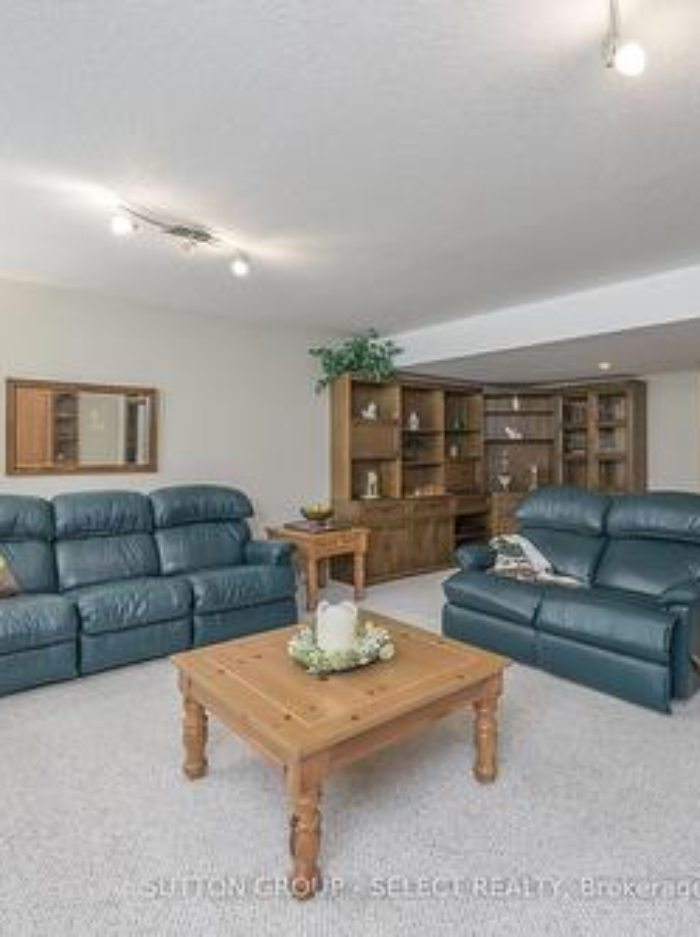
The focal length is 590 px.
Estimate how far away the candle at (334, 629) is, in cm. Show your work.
Endpoints: (338, 601), (338, 652)
True size ≈ 19.4 cm
Size in the image = 652 − 601 = 51 px
Distance from the camera = focal length × true size ÷ size in the image = 590 × 19.4 ÷ 51 = 224.4 cm
